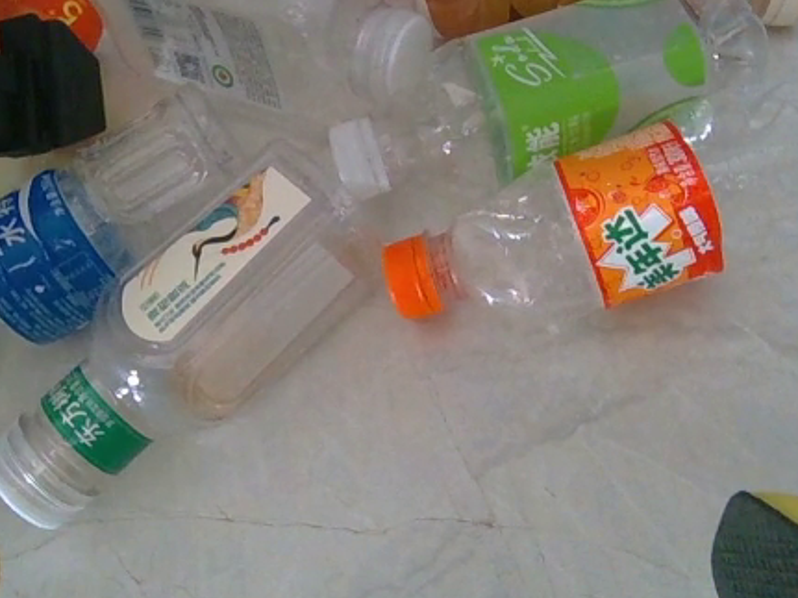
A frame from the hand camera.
Q: Which should be considered farther from the gripper's fingertips, the blue-labelled bottle at (x=37, y=260) or the orange-capped bottle at (x=593, y=232)?
A: blue-labelled bottle
Q: which direction does the blue-labelled bottle at (x=37, y=260) need to be dragged to reach the white-labelled bottle at (x=204, y=297), right or left?
A: right
Q: To reach the blue-labelled bottle at (x=37, y=260), does the green-labelled bottle at (x=576, y=76) need to go left or right, judging by the image?
A: left
Q: Determine whether the blue-labelled bottle at (x=37, y=260) is down or up from the green-labelled bottle at (x=576, y=76) in the image.
A: down
Q: Against the white-labelled bottle at (x=204, y=297), is the green-labelled bottle at (x=576, y=76) down or up in the picture?
A: up
